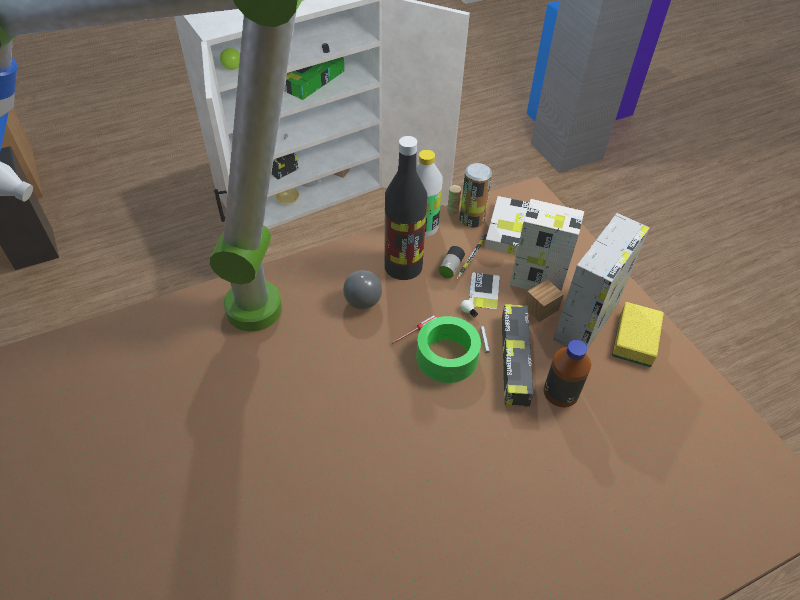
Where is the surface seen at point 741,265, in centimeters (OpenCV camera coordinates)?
(116.5, -11.8, 234.1)

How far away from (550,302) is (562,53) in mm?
1447

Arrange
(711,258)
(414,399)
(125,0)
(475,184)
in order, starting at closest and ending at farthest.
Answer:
(125,0), (414,399), (475,184), (711,258)

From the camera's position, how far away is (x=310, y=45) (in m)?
2.084

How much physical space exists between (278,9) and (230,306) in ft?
1.985

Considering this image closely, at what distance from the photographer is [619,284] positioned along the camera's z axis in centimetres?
117.8

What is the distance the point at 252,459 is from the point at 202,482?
0.082 metres

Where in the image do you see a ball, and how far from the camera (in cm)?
(362, 289), 123.5 cm

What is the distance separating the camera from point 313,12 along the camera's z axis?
1.927m

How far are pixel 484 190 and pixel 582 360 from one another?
43.2 centimetres

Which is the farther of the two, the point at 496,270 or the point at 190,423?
the point at 496,270

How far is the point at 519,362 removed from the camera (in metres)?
1.169

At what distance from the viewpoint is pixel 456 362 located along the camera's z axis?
1157 mm

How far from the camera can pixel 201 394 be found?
3.810 ft

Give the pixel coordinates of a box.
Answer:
(516,356)

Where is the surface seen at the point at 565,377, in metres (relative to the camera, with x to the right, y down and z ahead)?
(0.265, 0.124, 1.097)

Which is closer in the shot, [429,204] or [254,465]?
[254,465]

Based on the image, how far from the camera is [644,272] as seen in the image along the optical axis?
2.310 metres

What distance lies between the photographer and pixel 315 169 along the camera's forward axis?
2.373 metres
